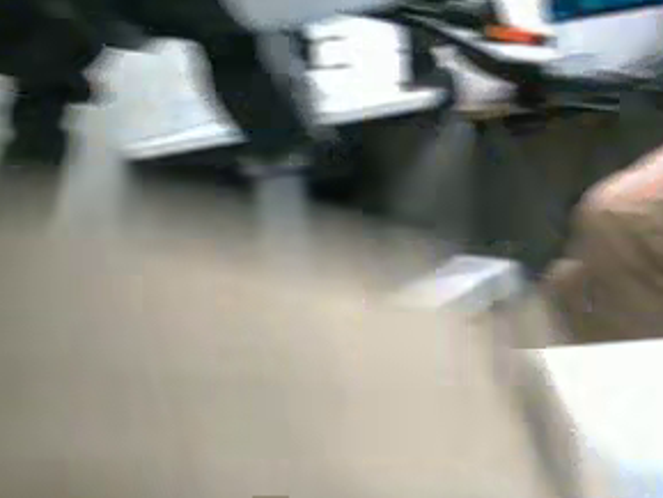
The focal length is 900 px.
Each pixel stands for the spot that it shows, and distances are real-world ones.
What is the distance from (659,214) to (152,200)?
3.034 ft

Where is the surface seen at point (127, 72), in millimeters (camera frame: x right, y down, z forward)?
(-400, -345, 1709)

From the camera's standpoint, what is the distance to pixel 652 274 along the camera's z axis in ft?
4.52

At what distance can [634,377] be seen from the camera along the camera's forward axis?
543 millimetres

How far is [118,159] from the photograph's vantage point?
1.64m

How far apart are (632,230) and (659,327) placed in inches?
6.04

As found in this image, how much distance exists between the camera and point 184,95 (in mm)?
1999

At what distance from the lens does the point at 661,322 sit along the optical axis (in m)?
1.40

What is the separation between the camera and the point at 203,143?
1.71 m

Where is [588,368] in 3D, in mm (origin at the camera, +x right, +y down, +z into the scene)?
(149, 68, 567)

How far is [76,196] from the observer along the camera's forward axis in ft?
4.84

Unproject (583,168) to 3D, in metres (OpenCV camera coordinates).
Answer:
(0.583, -0.194, 2.187)

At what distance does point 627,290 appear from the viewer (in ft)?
4.58

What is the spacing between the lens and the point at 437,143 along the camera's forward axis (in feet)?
7.35
